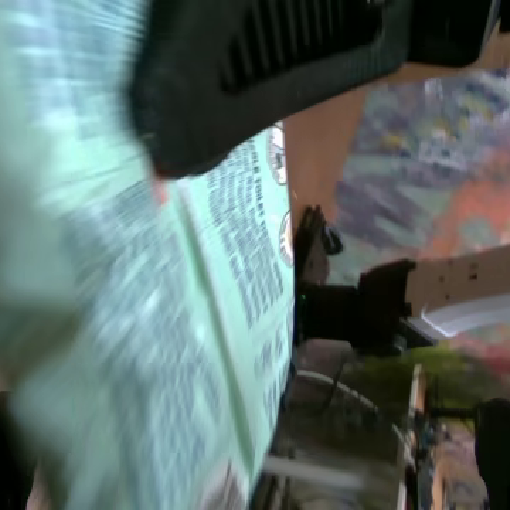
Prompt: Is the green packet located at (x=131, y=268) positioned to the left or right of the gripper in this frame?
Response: left

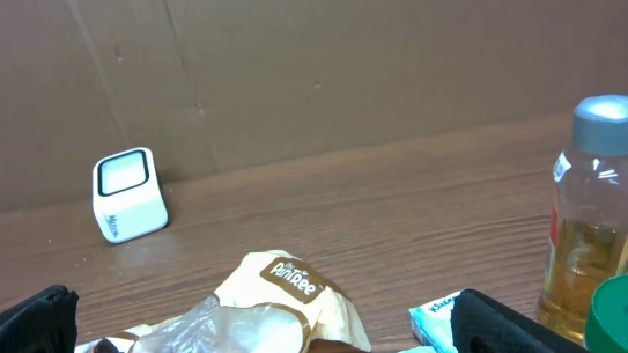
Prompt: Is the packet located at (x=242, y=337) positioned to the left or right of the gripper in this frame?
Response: left

